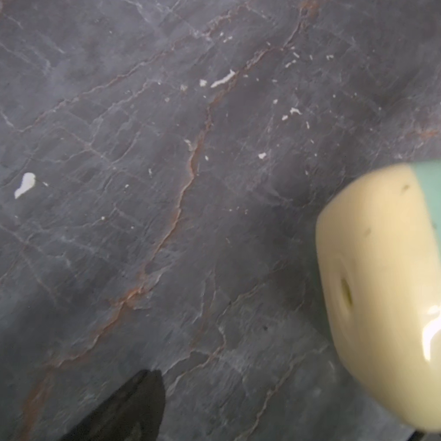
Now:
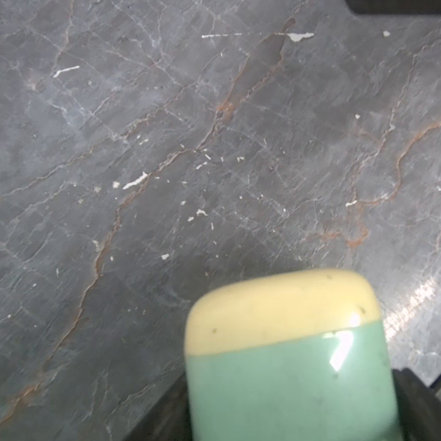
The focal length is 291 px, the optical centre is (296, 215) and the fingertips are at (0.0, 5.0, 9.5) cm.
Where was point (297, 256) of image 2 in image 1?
[397, 154]
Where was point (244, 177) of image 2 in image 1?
[335, 75]
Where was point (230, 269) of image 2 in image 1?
[330, 168]
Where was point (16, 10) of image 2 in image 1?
out of view
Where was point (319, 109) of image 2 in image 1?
[405, 7]
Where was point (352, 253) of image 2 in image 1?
out of view
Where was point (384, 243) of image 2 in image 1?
out of view
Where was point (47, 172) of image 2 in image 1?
[127, 69]
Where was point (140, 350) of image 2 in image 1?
[246, 249]
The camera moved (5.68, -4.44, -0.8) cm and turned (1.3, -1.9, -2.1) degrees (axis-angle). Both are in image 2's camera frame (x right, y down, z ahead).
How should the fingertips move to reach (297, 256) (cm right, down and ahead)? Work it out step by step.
Match in image 1: (397, 154)
Lens distortion: small
With the camera's turn undone = (397, 154) rotated by (-1.3, 1.9, 2.1) degrees = (410, 164)
Disparity in x = 410 - 297 = 113 px
Pixels from centre = 410 - 296 = 114 px
Depth = (focal length × move right - pixels from centre × move ahead) / disparity = (291 × 5.68 - 114 × (-0.8)) / 113 = (1652.88 - (-91.2)) / 113 = 1744.08 / 113 = 15.4 cm
Right of the camera = (x - centre x) × depth / focal length = (297 - 296) × 15.4 / 291 = 0.1 cm
Down from the camera = (y - centre y) × depth / focal length = (256 - 215) × 15.4 / 291 = 2.2 cm
From the fingertips = (right, down, depth) - fingertips = (0.1, 2.2, 15.4) - (0.0, 5.0, 9.5) = (0.1, -2.8, 5.9) cm
Between the fingers? no
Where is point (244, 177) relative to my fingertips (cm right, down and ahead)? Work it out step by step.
Match in image 1: (335, 75)
Lens distortion: small
With the camera's turn undone = (335, 75) rotated by (-1.3, 1.9, 2.1) degrees = (349, 84)
Disparity in x = 349 - 244 = 105 px
Pixels from centre = 349 - 296 = 53 px
Depth = (focal length × move right - pixels from centre × move ahead) / disparity = (291 × 5.68 - 53 × (-0.8)) / 105 = (1652.88 - (-42.4)) / 105 = 1695.28 / 105 = 16.1 cm
Right of the camera = (x - centre x) × depth / focal length = (244 - 296) × 16.1 / 291 = -2.9 cm
Down from the camera = (y - centre y) × depth / focal length = (177 - 215) × 16.1 / 291 = -2.1 cm
From the fingertips = (right, down, depth) - fingertips = (-2.9, -2.1, 16.1) - (0.0, 5.0, 9.5) = (-2.9, -7.1, 6.6) cm
Between the fingers? no
